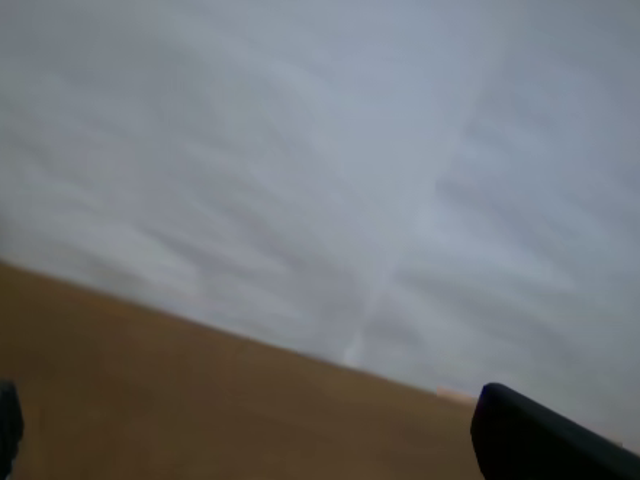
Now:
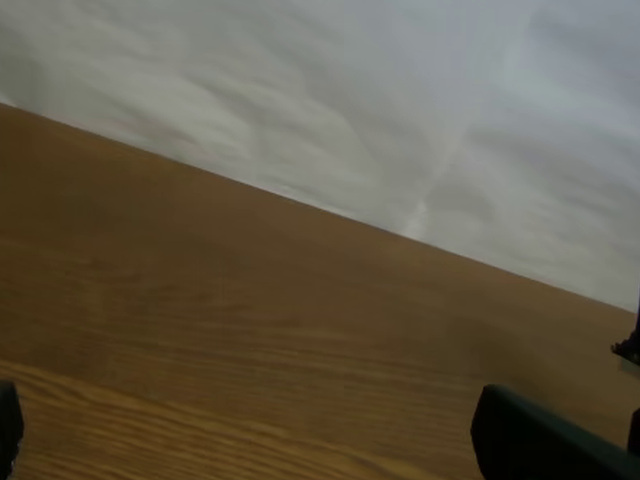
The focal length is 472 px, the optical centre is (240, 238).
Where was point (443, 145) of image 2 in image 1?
[369, 284]
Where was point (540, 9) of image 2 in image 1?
[436, 176]
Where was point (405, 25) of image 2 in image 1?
[327, 188]
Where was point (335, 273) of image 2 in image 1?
[274, 413]
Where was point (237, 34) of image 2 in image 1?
[183, 194]
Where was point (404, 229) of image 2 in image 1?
[342, 358]
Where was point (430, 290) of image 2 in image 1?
[364, 423]
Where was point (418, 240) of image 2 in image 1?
[356, 367]
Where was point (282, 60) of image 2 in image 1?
[223, 215]
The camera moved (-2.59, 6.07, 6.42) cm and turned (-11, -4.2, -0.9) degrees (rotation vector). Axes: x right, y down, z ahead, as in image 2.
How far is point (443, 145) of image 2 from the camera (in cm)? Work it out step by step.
Same point in image 1: (369, 284)
Lens distortion: small
With the camera's turn undone = (369, 284) rotated by (11, 4.2, 0.9) degrees = (407, 195)
Disparity in y = 195 - 145 = 50 px
Pixels from centre = 195 - 238 = -43 px
Depth = (focal length × move down - pixels from centre × move ahead) / disparity = (472 × 6.07 - (-43) × 6.42) / 50 = (2865.04 - (-276.06)) / 50 = 3141.1 / 50 = 62.8 cm
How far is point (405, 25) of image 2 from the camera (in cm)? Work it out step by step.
Same point in image 1: (327, 188)
Lens distortion: small
With the camera's turn undone = (327, 188) rotated by (11, 4.2, 0.9) degrees = (369, 93)
Disparity in y = 93 - 25 = 68 px
Pixels from centre = 93 - 238 = -145 px
Depth = (focal length × move down - pixels from centre × move ahead) / disparity = (472 × 6.07 - (-145) × 6.42) / 68 = (2865.04 - (-930.9)) / 68 = 3795.94 / 68 = 55.8 cm
